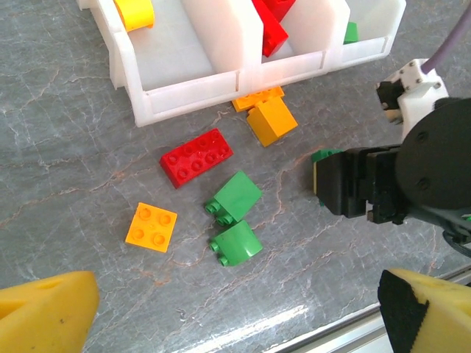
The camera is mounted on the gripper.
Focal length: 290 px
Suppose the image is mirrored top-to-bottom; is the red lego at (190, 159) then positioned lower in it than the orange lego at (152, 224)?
Yes.

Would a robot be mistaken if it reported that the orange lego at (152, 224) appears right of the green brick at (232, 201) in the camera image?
Yes.

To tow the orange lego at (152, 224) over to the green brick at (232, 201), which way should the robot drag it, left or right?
Right.

